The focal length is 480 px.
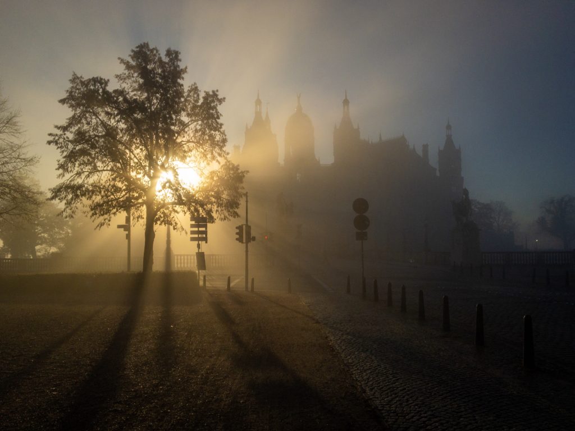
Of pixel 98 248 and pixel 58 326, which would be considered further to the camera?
pixel 98 248

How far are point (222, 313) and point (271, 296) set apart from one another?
585cm

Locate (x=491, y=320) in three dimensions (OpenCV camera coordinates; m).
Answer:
(5.38, 2.76, 12.73)

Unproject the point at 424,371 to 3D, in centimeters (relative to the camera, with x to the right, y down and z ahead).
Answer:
(203, 232, 717)

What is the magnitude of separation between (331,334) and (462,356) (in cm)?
295

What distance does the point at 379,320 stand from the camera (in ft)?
41.3

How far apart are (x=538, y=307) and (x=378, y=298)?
5.09 m

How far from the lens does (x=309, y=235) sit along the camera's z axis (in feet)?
249

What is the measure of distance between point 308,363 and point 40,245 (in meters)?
60.5

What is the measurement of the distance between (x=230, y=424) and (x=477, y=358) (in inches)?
197

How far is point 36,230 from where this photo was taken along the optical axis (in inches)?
2167

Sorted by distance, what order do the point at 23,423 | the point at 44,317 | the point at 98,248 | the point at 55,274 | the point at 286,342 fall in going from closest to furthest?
the point at 23,423, the point at 286,342, the point at 44,317, the point at 55,274, the point at 98,248

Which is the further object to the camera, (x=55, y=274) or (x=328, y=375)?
(x=55, y=274)

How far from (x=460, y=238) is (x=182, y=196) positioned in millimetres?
31807

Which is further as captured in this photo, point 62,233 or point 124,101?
point 62,233

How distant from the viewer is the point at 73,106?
20.7m

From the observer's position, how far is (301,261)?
176ft

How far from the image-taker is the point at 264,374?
6957 mm

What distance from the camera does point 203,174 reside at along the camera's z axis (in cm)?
2261

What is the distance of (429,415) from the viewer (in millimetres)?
5246

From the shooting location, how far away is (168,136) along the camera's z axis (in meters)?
21.3

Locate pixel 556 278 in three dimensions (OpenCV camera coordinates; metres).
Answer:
(17.08, 4.01, 30.67)

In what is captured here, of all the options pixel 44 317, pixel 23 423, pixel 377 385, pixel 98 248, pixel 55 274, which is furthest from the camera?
pixel 98 248
